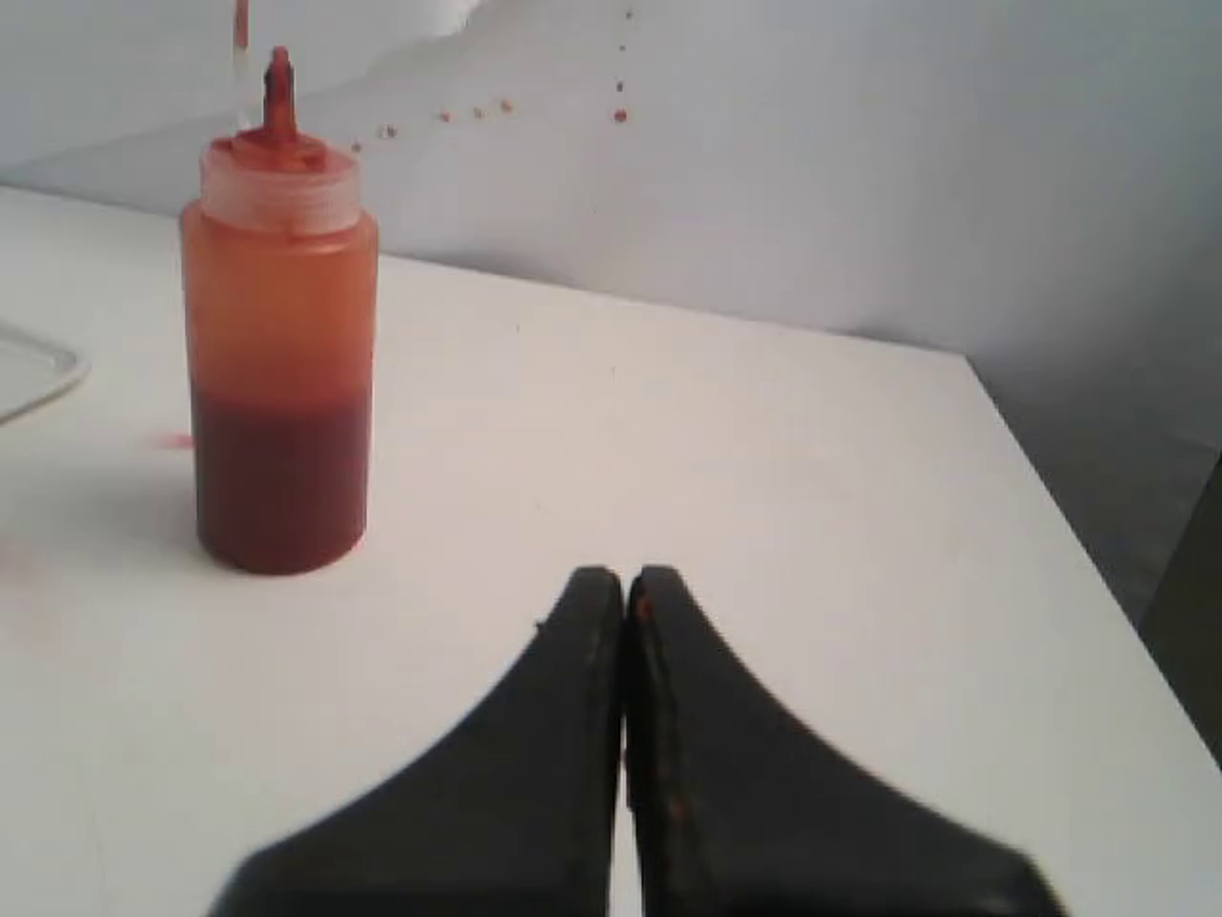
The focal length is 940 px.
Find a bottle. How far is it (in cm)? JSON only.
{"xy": [277, 230], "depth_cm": 32.7}
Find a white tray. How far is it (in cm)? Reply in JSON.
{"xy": [41, 367], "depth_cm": 50.3}
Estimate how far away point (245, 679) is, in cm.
34.4
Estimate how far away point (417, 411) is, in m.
0.529
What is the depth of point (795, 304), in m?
0.725
